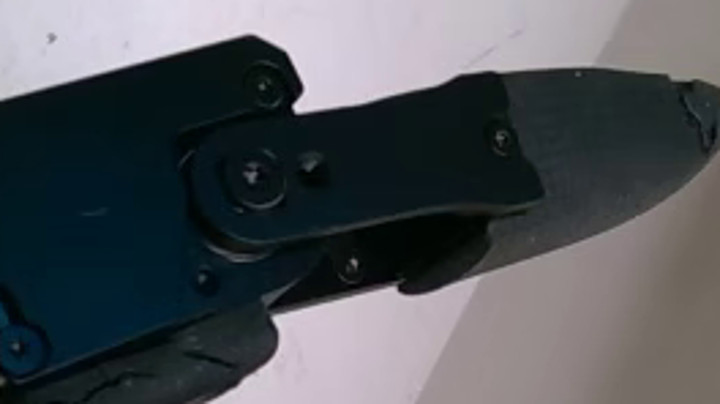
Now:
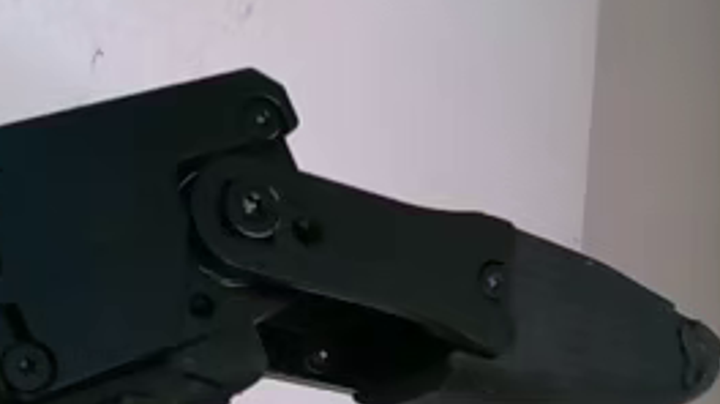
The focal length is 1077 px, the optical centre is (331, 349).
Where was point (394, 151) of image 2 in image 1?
hidden
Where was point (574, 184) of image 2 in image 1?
[432, 350]
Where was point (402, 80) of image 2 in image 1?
hidden
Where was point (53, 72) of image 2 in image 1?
out of view
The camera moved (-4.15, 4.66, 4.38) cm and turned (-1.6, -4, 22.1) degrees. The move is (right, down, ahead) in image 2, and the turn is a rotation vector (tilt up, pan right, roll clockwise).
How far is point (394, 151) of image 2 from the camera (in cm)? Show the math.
Same point in image 1: hidden, so can't triangulate
Depth ≈ 40.2 cm
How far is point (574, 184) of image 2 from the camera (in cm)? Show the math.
Same point in image 1: (432, 350)
Lens distortion: small
Without the rotation = (432, 350) rotated by (1.6, 4, -22.1) degrees = (494, 268)
Parallax in y = 268 - 184 = 84 px
Pixels from centre = 268 - 349 = -81 px
Depth = (focal length × move down - pixels from centre × move ahead) / parallax = (1077 × 4.66 - (-81) × 4.38) / 84 = (5018.82 - (-354.78)) / 84 = 5373.6 / 84 = 64.0 cm
